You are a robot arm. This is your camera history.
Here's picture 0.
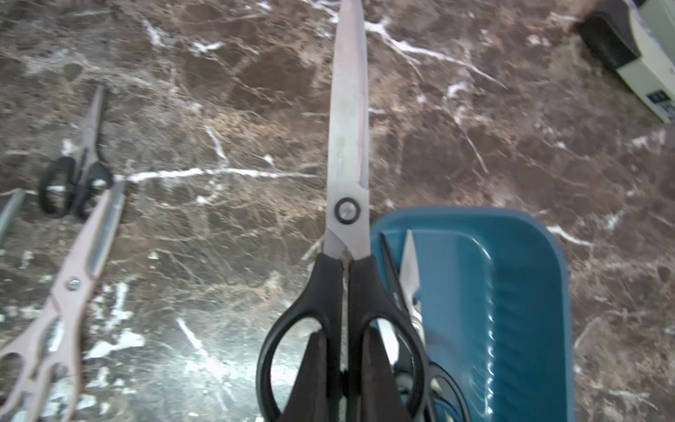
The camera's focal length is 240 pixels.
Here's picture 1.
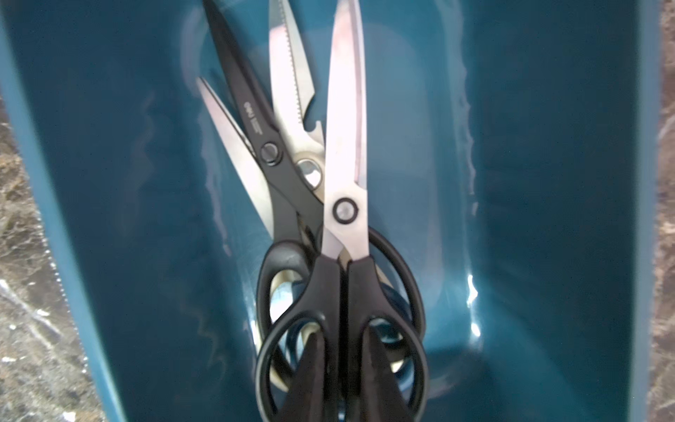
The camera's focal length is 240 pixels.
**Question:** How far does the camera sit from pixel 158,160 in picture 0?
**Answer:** Looks like 22.0 cm.

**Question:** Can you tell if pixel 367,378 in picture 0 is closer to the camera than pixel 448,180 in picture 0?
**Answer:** Yes.

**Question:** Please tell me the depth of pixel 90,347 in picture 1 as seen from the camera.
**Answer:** About 6.8 cm.

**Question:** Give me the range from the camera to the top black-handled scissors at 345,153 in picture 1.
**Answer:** I'd say 8.8 cm.

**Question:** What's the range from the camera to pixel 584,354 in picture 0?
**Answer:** 24.5 cm from the camera.

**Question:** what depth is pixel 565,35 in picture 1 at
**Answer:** The depth is 7.8 cm.

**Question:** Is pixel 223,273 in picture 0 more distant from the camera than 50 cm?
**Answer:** No.

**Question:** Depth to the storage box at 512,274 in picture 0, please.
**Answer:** Its depth is about 21.6 cm.

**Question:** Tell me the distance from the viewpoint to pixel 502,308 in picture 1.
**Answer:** Close to 12.4 cm.

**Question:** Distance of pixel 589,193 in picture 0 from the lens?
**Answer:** It's 25.5 cm away.

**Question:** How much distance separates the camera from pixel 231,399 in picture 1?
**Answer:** I'd say 12.0 cm.

